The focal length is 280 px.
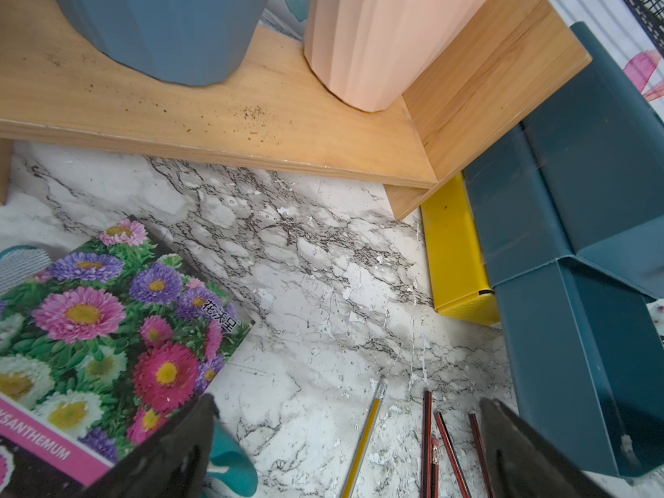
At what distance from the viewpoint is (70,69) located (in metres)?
0.164

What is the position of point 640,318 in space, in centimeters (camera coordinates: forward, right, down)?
(27.4, 32.2, 6.7)

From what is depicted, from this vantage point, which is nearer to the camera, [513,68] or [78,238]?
[78,238]

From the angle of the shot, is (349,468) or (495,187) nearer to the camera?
(349,468)

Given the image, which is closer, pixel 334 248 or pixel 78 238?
pixel 78 238

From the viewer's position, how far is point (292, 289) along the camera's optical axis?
25.3cm

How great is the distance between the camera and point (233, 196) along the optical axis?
26.4 cm

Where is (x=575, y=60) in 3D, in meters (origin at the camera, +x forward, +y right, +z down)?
(0.201, 0.181, -0.131)

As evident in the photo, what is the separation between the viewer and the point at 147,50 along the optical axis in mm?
166

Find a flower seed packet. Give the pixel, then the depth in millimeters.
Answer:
(93, 323), 165 millimeters

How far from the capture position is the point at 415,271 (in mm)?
338

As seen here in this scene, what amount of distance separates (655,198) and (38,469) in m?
0.366

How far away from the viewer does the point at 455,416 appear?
0.276 m

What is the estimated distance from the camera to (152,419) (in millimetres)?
160

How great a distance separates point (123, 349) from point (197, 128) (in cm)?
13.3

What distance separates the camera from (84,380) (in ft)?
0.500

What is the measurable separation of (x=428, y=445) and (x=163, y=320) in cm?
24.1

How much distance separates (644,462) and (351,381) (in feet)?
0.729
